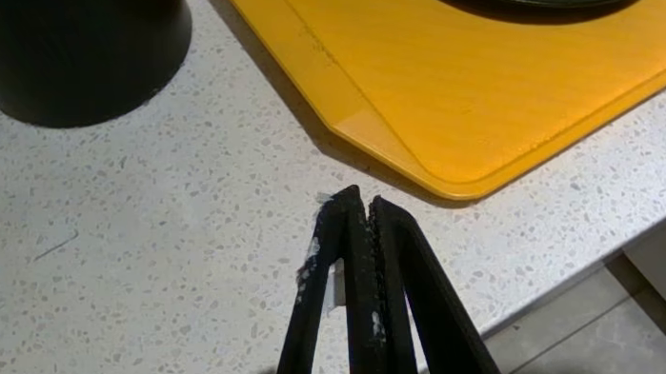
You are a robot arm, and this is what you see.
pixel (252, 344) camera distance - 29.0 centimetres
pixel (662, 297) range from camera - 110.2 centimetres
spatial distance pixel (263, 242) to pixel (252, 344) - 5.4 centimetres
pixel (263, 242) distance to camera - 31.7 centimetres
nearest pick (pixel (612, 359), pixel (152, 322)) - pixel (152, 322)
